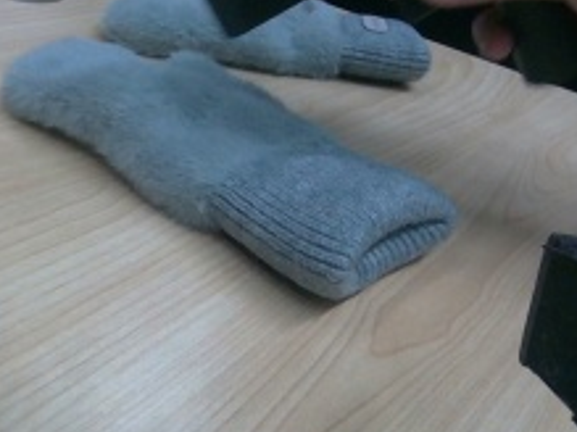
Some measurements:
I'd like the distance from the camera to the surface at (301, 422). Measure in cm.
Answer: ~16.5 cm
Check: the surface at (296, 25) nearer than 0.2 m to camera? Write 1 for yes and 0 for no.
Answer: 0
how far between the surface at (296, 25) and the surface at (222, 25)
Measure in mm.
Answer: ~169 mm
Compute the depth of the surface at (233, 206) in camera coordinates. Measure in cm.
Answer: ~21.7 cm
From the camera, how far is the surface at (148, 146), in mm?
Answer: ~242 mm
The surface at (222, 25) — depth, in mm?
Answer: ~231 mm
